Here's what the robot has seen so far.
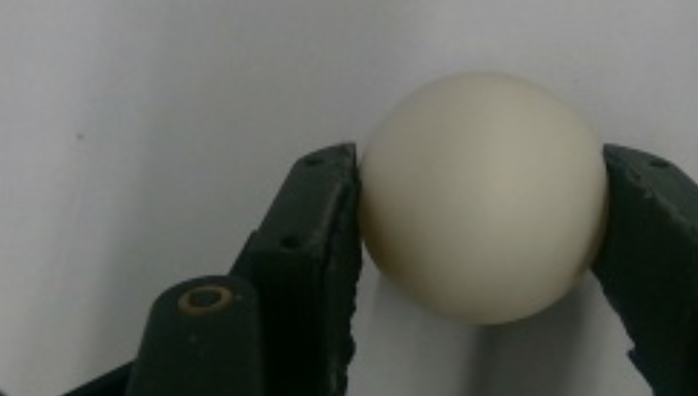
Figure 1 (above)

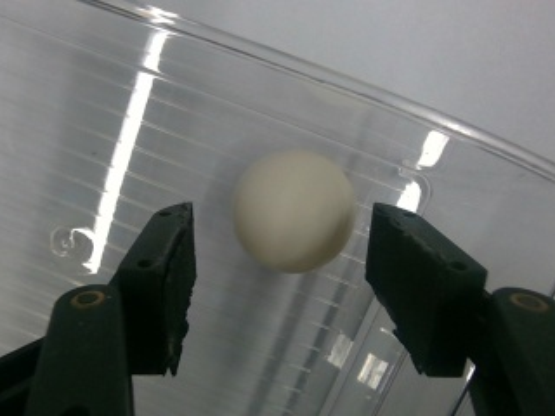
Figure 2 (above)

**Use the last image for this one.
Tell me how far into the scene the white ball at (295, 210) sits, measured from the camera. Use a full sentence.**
The z-distance from the camera to the white ball at (295, 210) is 12.6 cm.

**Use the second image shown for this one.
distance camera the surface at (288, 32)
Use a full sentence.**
Relative to the camera, the surface at (288, 32) sits at a depth of 14.4 cm.

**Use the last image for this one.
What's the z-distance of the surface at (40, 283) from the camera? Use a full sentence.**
From where the picture was taken, the surface at (40, 283) is about 16.0 cm away.

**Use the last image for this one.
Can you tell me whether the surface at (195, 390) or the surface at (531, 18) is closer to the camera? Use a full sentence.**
Of the surface at (195, 390) and the surface at (531, 18), the lower depth value goes to the surface at (531, 18).

